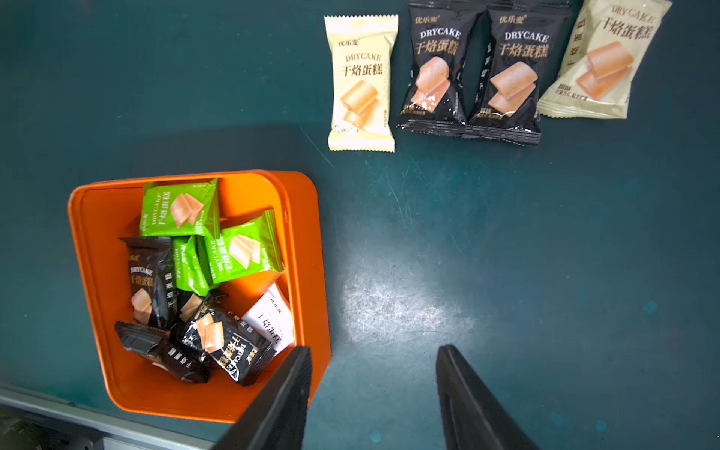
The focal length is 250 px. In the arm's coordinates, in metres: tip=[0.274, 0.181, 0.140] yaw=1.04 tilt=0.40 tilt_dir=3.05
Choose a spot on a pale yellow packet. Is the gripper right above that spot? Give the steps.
Pale yellow packet: at (616, 27)
Going straight down, the gripper lands at: (388, 267)
Offset right in the picture ≈ 0.145 m
Offset up in the picture ≈ 0.164 m
Picture right, in the arm's axes = (cos(yaw), sin(yaw)) = (cos(1.04), sin(1.04)) = (0.506, 0.862)
Picture up, in the arm's axes = (-sin(yaw), cos(yaw)) = (-0.862, 0.506)
Move = offset right · picture right + offset up · picture up = 0.145 · (0.506, 0.862) + 0.164 · (-0.862, 0.506) = (-0.068, 0.208) m
Goal = tip + move = (0.274, 0.181) + (-0.068, 0.208) = (0.206, 0.389) m
Length of the move = √((-0.068)² + 0.208²) = 0.219 m
Lined up (within 0.02 m)? 0.219 ≥ 0.02, so no
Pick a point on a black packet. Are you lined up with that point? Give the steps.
Black packet: at (526, 22)
Going straight down, the gripper lands at: (388, 267)
Offset right in the picture ≈ 0.091 m
Offset up in the picture ≈ 0.171 m
Picture right, in the arm's axes = (cos(yaw), sin(yaw)) = (cos(1.04), sin(1.04)) = (0.506, 0.862)
Picture up, in the arm's axes = (-sin(yaw), cos(yaw)) = (-0.862, 0.506)
Move = offset right · picture right + offset up · picture up = 0.091 · (0.506, 0.862) + 0.171 · (-0.862, 0.506) = (-0.101, 0.165) m
Goal = tip + move = (0.274, 0.181) + (-0.101, 0.165) = (0.173, 0.346) m
Length of the move = √((-0.101)² + 0.165²) = 0.193 m
Lined up (within 0.02 m)? 0.193 ≥ 0.02, so no
